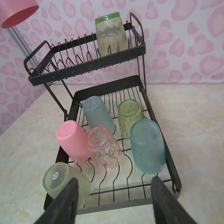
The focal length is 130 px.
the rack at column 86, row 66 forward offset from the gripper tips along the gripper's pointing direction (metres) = 0.216
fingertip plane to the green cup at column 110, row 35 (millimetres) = 281
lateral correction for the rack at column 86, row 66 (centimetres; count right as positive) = -5.8
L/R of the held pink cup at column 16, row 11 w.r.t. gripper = left
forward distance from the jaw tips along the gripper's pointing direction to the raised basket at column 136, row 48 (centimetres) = 21.3
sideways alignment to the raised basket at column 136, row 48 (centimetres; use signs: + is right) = 4.5
